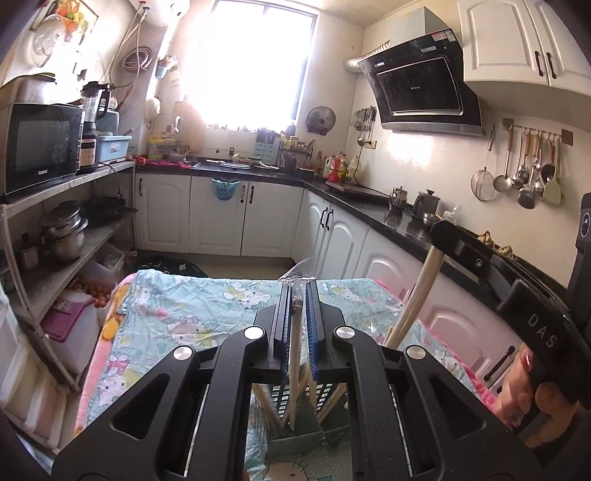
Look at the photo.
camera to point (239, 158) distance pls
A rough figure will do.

6 feet

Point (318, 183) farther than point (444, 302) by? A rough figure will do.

4 feet

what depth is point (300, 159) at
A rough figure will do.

7 feet

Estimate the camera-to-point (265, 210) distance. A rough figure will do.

5 feet

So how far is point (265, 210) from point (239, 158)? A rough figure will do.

2 feet

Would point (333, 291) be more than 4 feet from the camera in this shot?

nope

